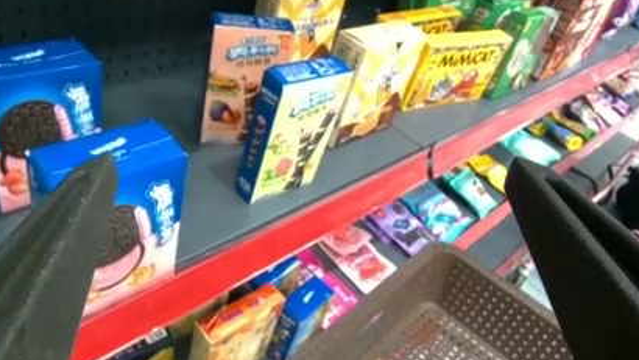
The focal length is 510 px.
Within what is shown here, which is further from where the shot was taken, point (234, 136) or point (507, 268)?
point (507, 268)

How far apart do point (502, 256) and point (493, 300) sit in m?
1.320

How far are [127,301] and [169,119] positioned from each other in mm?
277

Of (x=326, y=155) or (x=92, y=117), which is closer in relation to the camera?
(x=92, y=117)

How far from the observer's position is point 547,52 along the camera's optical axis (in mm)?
970

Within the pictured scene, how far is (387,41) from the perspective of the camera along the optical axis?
0.609 meters

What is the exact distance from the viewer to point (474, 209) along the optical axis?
137.9 centimetres

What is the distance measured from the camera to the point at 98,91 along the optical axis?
44.5 cm

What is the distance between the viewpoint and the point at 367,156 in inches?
26.37

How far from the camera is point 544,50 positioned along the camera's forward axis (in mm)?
967

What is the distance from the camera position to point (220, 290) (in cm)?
50.2

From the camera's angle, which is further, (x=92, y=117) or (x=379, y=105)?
(x=379, y=105)

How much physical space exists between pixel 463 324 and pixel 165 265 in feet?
1.399

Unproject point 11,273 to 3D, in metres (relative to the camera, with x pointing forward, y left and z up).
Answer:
(0.077, 0.049, -0.015)

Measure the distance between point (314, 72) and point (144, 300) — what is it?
257 millimetres

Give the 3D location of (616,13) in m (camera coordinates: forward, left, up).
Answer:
(1.285, -0.710, 0.402)

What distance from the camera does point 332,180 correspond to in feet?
2.015

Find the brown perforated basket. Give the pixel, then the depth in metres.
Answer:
(452,357), 0.651 metres
